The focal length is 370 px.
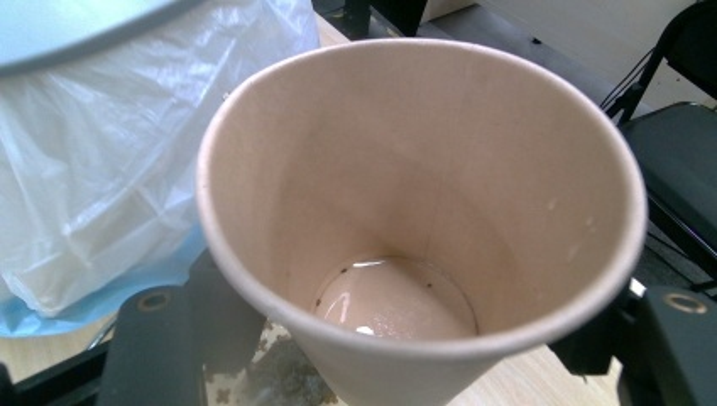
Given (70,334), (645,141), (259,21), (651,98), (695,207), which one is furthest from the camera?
(651,98)

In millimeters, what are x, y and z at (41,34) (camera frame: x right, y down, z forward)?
(-88, -47, 102)

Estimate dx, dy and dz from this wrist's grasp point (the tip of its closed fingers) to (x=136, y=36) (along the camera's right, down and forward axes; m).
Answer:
(-0.079, -0.059, 0.003)

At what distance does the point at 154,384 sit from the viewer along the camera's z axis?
0.05 metres

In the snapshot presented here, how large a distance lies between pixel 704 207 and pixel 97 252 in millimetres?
995

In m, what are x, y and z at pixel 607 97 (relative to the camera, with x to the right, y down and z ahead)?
(1.059, -0.446, 1.546)

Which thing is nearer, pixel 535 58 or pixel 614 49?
pixel 614 49

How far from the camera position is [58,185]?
4.65 inches

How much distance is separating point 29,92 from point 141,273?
8.8cm

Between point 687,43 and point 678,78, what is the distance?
0.62 meters

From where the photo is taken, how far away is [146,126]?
0.13m

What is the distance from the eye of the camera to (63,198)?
0.12 metres

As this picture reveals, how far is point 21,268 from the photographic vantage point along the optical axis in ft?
0.42

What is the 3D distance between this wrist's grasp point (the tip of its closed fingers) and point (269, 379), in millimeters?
107

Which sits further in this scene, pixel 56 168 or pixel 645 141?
pixel 645 141

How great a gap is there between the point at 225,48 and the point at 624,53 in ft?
4.95

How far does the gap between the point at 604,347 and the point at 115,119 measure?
5.77 inches

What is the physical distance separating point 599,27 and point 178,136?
1554mm

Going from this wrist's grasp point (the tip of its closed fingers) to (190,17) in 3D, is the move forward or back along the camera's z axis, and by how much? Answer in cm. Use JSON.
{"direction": "forward", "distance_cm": 1.8}

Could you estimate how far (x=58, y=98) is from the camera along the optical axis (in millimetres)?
108

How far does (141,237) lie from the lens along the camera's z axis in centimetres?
15.1

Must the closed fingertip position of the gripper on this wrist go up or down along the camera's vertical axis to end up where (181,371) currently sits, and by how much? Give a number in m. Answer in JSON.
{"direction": "down", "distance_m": 0.017}

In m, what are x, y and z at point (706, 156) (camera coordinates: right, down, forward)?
(0.779, -0.103, 0.817)

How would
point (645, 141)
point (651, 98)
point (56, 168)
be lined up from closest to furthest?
point (56, 168), point (645, 141), point (651, 98)

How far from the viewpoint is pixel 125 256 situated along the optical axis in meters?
0.15

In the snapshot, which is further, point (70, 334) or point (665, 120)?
point (665, 120)

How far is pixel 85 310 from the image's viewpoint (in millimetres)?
172
